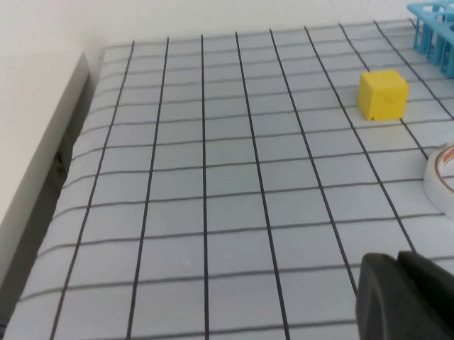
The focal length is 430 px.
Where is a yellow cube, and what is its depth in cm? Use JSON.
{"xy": [383, 94], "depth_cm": 44.4}
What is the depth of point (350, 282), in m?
0.310
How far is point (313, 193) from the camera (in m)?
0.385
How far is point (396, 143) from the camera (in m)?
0.433
